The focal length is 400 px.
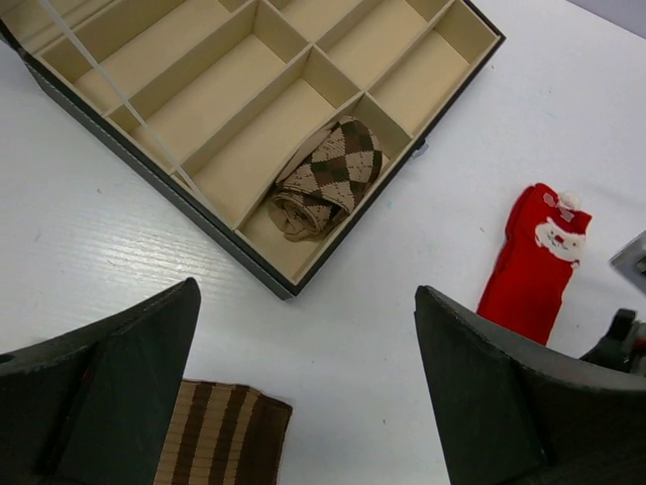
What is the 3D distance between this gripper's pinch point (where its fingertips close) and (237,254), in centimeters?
15.9

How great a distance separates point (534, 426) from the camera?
66mm

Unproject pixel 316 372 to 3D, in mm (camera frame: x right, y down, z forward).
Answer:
(-4, 104, 324)

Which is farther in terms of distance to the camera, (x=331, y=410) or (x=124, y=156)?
(x=331, y=410)

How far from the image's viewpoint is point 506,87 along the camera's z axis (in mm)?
445

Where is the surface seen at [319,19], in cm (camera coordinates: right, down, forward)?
(-0.2, -21.7, 37.7)

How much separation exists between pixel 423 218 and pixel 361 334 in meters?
0.13

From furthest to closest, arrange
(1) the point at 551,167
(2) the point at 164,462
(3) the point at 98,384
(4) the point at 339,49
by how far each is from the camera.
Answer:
(1) the point at 551,167
(4) the point at 339,49
(2) the point at 164,462
(3) the point at 98,384

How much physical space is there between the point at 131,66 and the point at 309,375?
29.2 cm

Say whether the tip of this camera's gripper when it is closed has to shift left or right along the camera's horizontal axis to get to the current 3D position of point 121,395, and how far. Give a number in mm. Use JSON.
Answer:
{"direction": "left", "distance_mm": 42}

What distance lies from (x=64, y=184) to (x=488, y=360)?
0.32 meters

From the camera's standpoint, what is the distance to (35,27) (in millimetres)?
264

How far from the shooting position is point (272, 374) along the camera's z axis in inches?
12.34

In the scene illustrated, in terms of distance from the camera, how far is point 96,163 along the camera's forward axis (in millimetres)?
306

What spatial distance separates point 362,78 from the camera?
15.05 inches

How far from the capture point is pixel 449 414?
0.357 ft

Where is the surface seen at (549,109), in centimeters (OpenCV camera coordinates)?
(26.7, -15.8, 45.8)

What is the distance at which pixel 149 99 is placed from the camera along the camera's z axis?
30.0 cm

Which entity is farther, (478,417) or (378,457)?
(378,457)

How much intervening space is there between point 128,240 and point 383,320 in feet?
0.72

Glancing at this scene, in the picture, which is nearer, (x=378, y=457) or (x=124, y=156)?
(x=124, y=156)

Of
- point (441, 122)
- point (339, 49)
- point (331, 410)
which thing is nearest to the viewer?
point (331, 410)

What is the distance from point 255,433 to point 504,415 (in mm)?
256

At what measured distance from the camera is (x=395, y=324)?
0.35 meters

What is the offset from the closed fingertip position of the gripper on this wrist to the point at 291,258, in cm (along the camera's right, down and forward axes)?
(-1.9, -0.7, 18.3)

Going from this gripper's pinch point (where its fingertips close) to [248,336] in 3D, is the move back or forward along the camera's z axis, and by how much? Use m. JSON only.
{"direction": "forward", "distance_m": 0.164}

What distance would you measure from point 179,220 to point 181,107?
0.10 m
